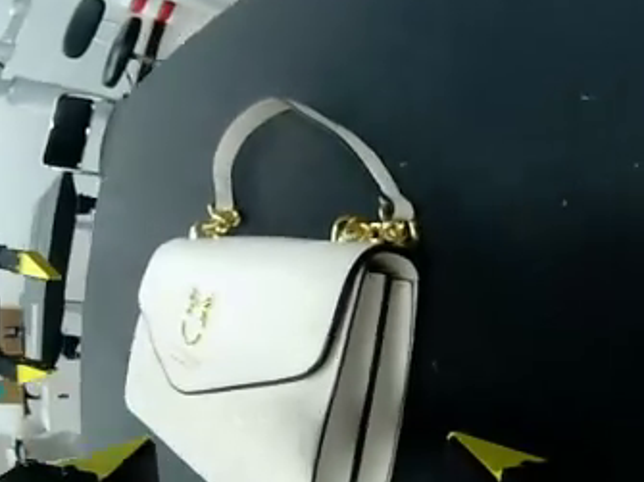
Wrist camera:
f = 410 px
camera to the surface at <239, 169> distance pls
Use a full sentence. The depth of the surface at <239, 169> is 0.310 m.
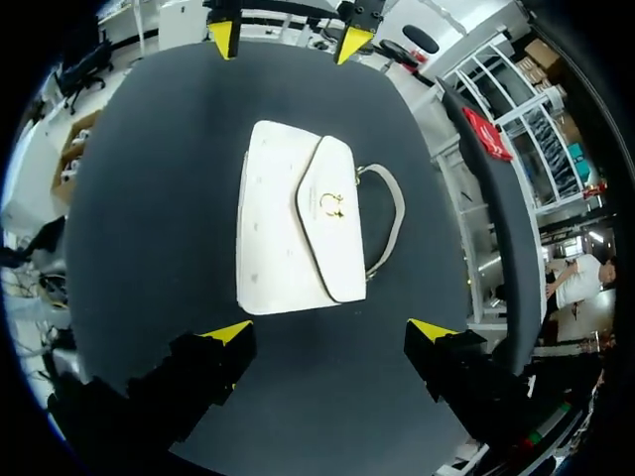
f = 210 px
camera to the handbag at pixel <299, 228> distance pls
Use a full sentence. The depth of the handbag at pixel <299, 228> is 0.192 m.
